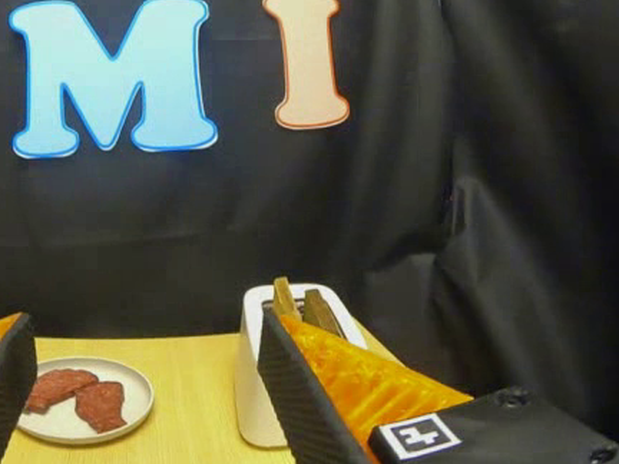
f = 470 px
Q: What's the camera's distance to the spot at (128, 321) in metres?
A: About 0.873 metres.
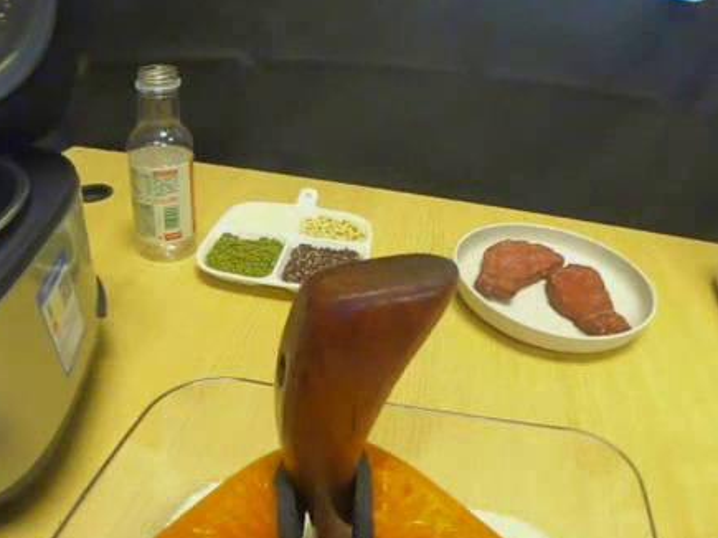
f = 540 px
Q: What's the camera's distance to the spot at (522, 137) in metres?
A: About 0.735 metres.
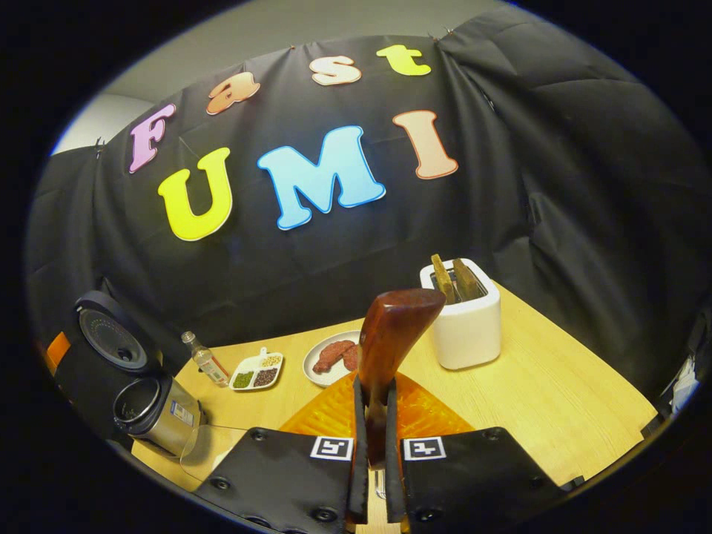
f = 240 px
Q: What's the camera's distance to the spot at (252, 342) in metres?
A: About 0.759 metres.
